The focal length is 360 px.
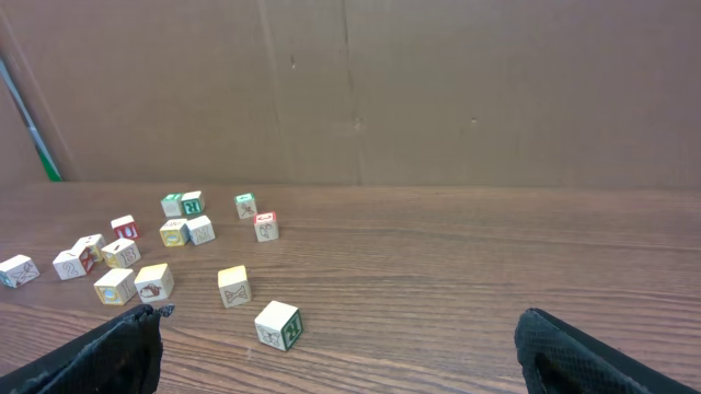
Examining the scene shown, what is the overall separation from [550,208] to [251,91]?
20.91 inches

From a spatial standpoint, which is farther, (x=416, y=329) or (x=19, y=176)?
(x=19, y=176)

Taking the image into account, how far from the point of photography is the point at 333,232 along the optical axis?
51.0 centimetres

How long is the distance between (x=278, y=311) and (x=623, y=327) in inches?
12.05

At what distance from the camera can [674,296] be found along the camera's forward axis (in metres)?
0.334

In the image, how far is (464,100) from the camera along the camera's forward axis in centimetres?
54.7

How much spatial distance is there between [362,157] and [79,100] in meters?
0.695

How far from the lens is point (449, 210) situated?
53.5 cm

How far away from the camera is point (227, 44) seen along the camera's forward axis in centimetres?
62.5

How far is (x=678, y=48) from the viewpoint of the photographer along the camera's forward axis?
1.466ft

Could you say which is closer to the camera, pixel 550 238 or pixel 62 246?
pixel 550 238

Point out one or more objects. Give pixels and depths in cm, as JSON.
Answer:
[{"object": "green-lettered cube", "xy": [278, 326], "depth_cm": 31.4}]

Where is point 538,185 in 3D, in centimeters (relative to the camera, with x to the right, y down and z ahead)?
(31.0, -1.6, 57.4)

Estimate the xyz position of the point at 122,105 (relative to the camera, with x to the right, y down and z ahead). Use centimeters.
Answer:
(-49.7, -19.9, 77.8)

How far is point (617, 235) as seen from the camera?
1.407 ft

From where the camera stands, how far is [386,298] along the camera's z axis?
375 mm

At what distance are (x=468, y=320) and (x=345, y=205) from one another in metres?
0.298

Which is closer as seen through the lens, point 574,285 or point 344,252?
point 574,285
